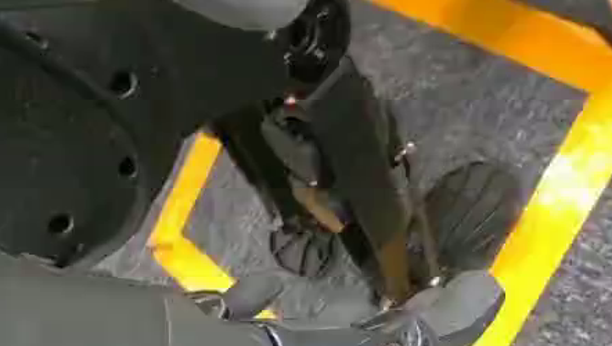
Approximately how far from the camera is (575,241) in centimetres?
59.9

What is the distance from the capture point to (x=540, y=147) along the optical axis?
0.650 metres

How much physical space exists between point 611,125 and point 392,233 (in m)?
0.280

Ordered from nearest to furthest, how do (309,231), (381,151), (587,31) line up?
(381,151) → (587,31) → (309,231)

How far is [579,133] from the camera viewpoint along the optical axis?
626mm

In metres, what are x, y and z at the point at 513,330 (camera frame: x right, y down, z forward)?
(0.222, 0.168, 0.617)

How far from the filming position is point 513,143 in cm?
67.0

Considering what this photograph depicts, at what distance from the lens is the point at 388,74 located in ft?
2.631

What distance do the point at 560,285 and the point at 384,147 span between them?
0.287m

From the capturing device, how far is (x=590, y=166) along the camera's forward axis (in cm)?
61.0

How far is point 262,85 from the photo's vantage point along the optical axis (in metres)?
0.328

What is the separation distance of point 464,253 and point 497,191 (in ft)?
0.257

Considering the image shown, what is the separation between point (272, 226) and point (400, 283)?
1.084 ft

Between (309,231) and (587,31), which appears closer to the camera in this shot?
(587,31)

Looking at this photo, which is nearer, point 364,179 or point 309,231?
point 364,179

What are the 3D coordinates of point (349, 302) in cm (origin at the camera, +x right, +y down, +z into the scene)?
(5.7, 16.8, 76.0)

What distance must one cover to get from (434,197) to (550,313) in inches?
7.25

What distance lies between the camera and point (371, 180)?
453mm

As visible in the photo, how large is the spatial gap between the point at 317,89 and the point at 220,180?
641 millimetres

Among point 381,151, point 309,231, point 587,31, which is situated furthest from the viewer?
point 309,231

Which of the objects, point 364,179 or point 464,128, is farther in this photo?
point 464,128

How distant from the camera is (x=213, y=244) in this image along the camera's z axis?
95.5 centimetres

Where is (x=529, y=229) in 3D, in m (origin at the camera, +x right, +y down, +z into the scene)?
(0.242, 0.061, 0.632)
